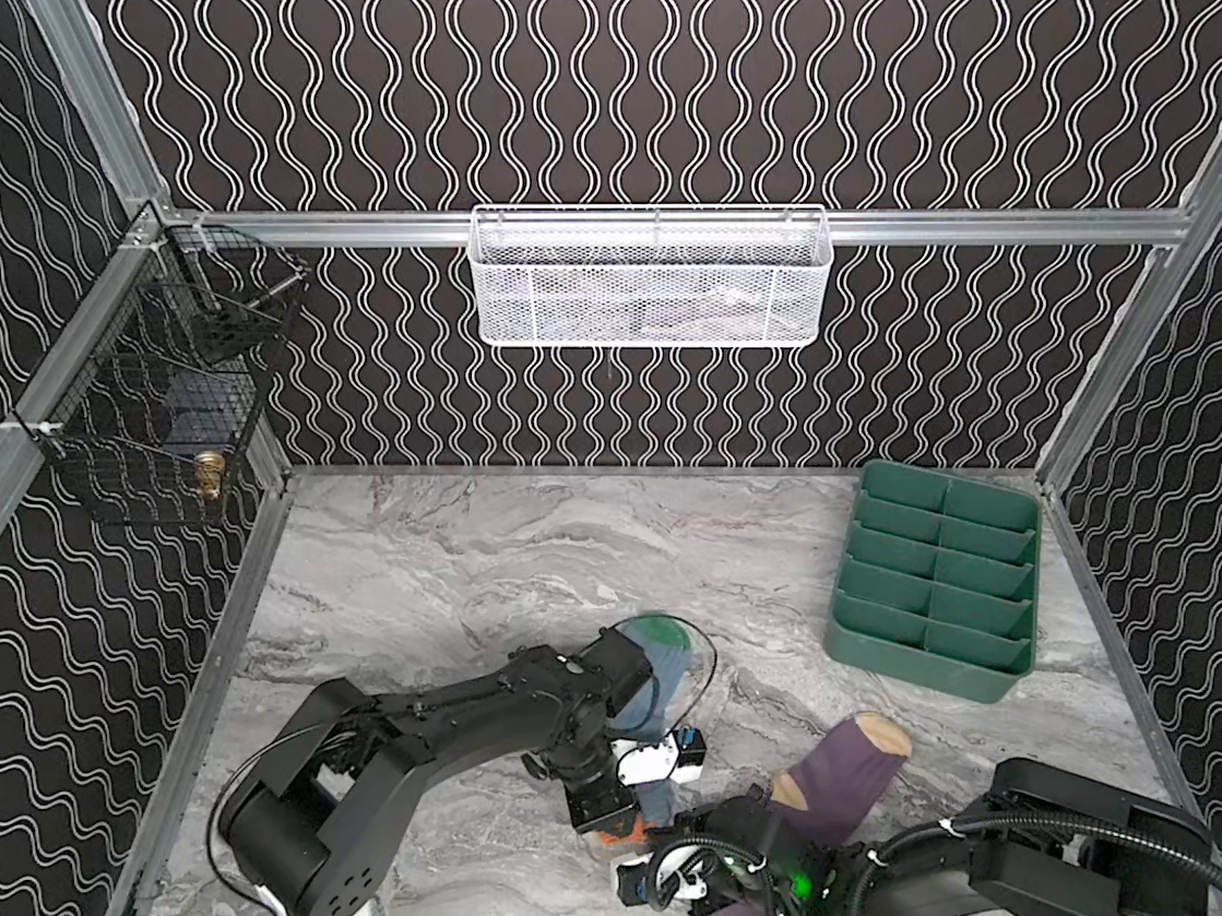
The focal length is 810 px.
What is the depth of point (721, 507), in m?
1.20
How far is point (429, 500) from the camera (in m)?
1.20
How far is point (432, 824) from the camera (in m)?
0.89
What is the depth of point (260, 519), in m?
1.24
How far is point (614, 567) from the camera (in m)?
1.12
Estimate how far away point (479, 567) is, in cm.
112.1
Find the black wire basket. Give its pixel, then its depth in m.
(159, 401), 0.936 m
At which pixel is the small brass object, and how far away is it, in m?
(211, 465), 0.829 m
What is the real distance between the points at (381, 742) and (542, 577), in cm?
59.9
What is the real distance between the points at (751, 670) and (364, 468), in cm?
68.0
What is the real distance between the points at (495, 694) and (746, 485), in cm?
71.0
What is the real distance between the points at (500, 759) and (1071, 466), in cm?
102.7
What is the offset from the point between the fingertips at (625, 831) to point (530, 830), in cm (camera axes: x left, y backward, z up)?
10.4, -1.7, -0.5
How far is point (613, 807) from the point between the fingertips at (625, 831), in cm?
10.7
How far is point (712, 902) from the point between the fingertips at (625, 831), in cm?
12.1
